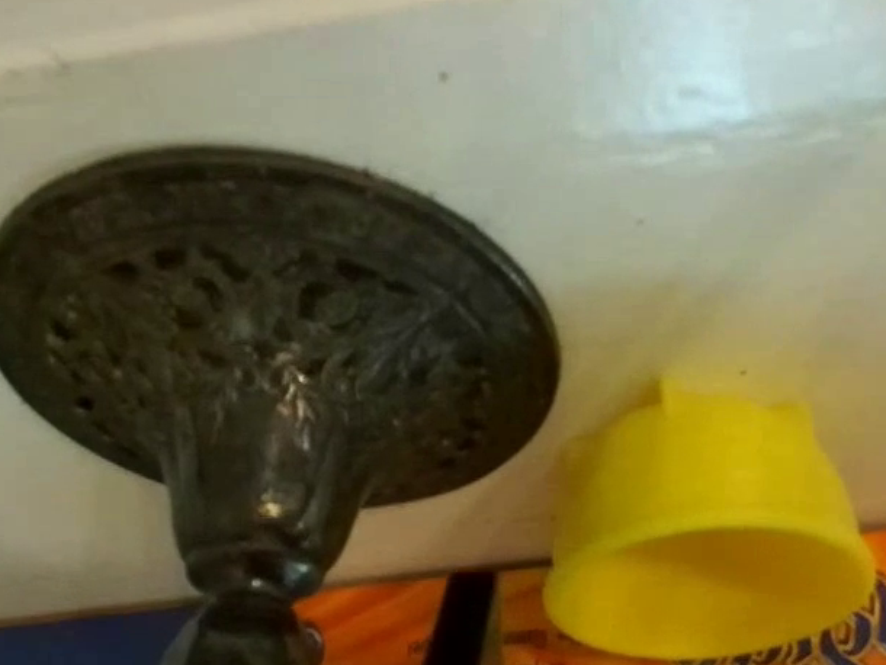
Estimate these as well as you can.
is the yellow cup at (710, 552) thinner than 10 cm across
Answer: Yes.
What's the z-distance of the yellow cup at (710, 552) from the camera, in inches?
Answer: 7.9
